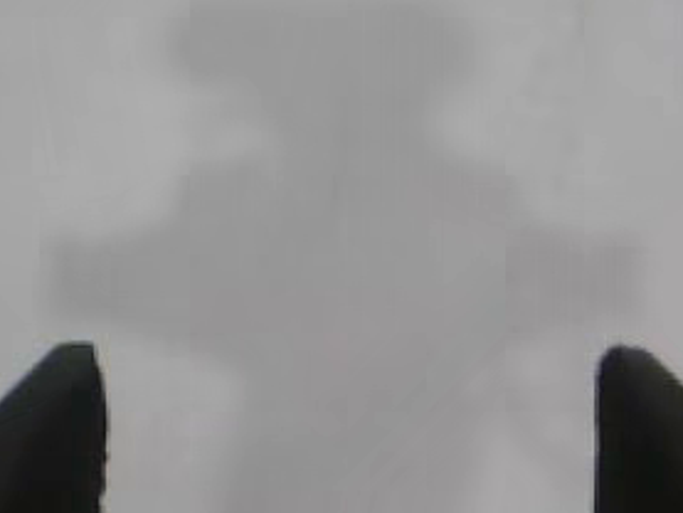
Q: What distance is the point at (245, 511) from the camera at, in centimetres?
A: about 39.3 centimetres
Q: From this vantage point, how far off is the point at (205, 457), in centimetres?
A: about 39.1 centimetres
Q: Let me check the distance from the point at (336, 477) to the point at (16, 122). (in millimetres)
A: about 143 millimetres
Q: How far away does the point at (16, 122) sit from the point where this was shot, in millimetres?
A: about 360 millimetres
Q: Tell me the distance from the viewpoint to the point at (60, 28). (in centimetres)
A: about 35.6 centimetres
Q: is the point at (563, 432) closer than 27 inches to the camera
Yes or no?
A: yes
